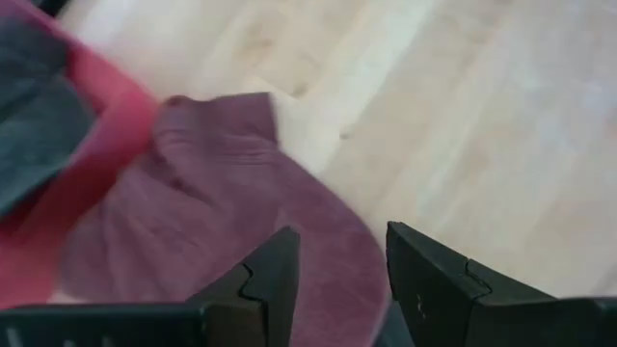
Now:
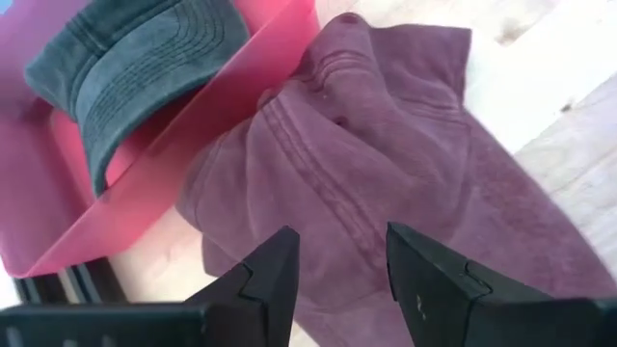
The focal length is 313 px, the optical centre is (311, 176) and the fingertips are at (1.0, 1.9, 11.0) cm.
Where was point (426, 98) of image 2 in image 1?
[244, 150]
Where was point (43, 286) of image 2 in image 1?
out of view
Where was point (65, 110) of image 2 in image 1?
out of view
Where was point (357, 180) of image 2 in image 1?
[192, 227]
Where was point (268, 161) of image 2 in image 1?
[124, 226]
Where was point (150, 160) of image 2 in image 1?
[18, 249]
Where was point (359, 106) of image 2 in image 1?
[183, 171]
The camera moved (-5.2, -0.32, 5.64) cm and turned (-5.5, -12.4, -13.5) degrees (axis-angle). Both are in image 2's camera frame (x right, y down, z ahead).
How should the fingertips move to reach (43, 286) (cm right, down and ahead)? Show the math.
Same point in image 1: out of view, so can't triangulate
Depth ≈ 24.1 cm
Right of the camera ≈ -20.9 cm
Down from the camera ≈ 8.6 cm
From the fingertips = (right, down, depth) - fingertips = (-20.9, 8.6, 24.1) - (1.0, 1.9, 11.0) = (-21.9, 6.7, 13.1) cm
Between the fingers? no
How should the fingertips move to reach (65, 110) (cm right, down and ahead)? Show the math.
Same point in image 1: out of view, so can't triangulate
Depth ≈ 22.2 cm
Right of the camera ≈ -17.7 cm
Down from the camera ≈ -4.8 cm
From the fingertips = (right, down, depth) - fingertips = (-17.7, -4.8, 22.2) - (1.0, 1.9, 11.0) = (-18.7, -6.7, 11.2) cm
Between the fingers? no
